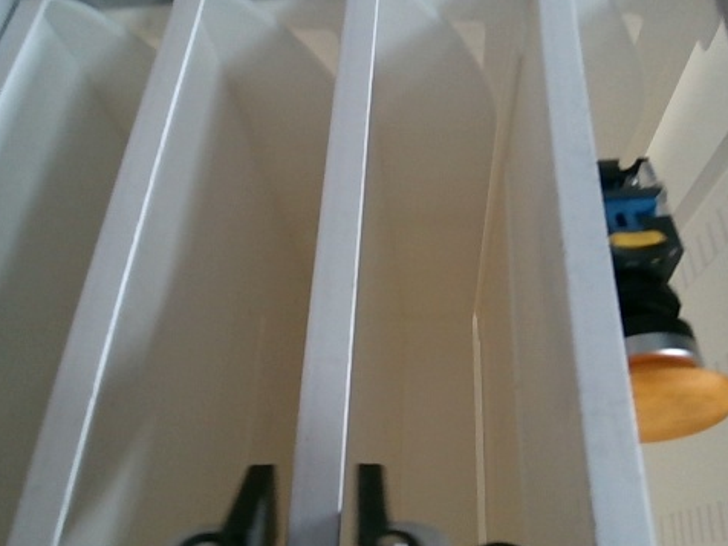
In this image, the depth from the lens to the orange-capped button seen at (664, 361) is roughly 14.4 centimetres.
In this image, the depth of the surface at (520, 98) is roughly 23.2 centimetres.
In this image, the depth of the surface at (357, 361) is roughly 16.2 centimetres.
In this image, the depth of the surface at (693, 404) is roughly 14.2 centimetres.
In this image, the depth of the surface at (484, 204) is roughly 30.8 centimetres.
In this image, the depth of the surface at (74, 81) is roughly 24.6 centimetres.
